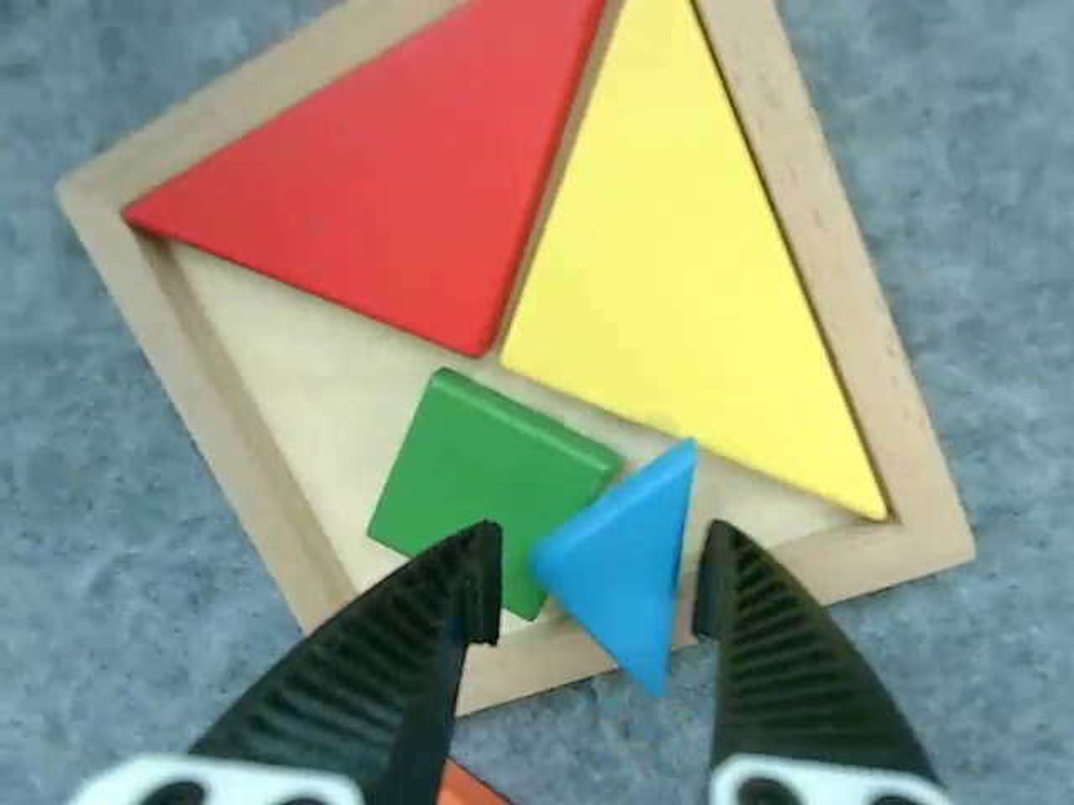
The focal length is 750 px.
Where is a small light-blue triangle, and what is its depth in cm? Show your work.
Position in the image: (635, 529)
Opposite edges: (535, 547), (678, 567)
Apparent span = sqrt((678 - 535)**2 + (567 - 547)**2) = 144 px
Real span ~ 2.3 cm
Distance = focal length * real span / apparent span = 750 * 2.3 / 144 = 12.0 cm
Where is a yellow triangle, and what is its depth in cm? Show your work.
Position in the image: (688, 285)
Opposite edges: (500, 356), (786, 246)
Apparent span = sqrt((786 - 500)**2 + (356 - 246)**2) = 306 px
Real span ~ 4.8 cm
Distance = focal length * real span / apparent span = 750 * 4.8 / 306 = 11.8 cm
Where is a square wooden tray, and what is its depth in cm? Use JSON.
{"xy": [173, 321], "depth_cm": 13.7}
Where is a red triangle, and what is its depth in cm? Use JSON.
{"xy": [388, 186], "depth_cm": 12.1}
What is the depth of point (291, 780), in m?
0.072
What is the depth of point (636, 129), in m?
0.112
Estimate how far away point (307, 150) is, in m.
0.123
